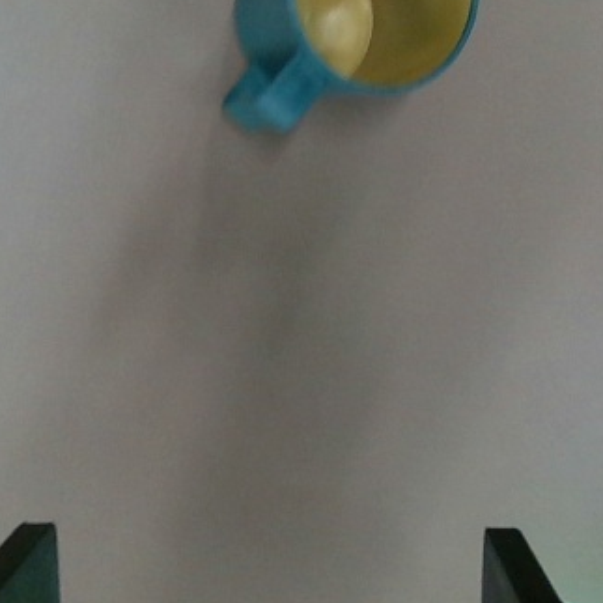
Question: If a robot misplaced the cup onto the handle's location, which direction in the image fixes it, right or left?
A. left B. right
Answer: B.

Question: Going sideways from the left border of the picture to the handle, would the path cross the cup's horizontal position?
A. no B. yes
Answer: A.

